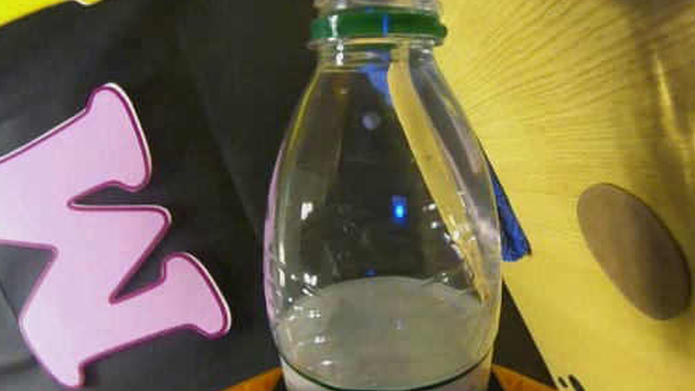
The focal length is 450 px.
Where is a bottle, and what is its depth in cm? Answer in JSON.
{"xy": [384, 222], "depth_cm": 9.4}
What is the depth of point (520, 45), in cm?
23.8
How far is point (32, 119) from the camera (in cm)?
45.5
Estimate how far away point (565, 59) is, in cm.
20.4
